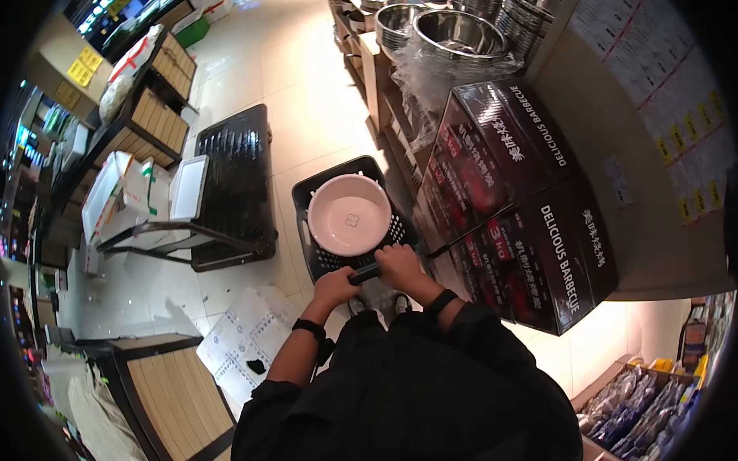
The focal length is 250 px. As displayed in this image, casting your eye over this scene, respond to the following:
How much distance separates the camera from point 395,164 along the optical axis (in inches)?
56.76

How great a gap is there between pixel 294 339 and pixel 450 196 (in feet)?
1.704

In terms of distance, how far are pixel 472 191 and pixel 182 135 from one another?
7.295 feet

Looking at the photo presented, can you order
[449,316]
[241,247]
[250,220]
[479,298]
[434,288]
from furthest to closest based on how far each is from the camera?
[250,220]
[241,247]
[479,298]
[434,288]
[449,316]

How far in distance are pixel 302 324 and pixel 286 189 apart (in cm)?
121.4

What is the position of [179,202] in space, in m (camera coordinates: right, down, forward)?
(-1.235, -0.175, 1.243)

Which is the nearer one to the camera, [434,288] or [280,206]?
[434,288]

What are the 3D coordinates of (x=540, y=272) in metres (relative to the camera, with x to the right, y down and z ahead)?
(0.282, 0.071, 0.330)

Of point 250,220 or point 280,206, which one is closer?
point 250,220

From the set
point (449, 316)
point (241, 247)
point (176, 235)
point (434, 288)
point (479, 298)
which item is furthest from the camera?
point (176, 235)

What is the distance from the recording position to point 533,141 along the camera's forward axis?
1.190 feet

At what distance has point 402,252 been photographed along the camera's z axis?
54.6cm

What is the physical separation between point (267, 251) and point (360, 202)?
1.796ft

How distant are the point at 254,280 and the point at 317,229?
2.239 feet

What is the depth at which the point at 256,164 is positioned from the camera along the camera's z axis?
1.314 metres

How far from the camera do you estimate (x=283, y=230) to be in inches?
57.20

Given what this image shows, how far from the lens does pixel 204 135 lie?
4.497ft

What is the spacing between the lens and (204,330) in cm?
129.9

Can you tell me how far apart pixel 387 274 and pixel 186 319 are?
1663 millimetres

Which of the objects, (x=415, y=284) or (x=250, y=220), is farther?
(x=250, y=220)

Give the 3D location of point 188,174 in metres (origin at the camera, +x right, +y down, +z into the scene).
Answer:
(-1.199, -0.363, 1.284)

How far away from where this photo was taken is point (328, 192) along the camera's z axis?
3.412ft

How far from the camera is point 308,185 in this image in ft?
3.407
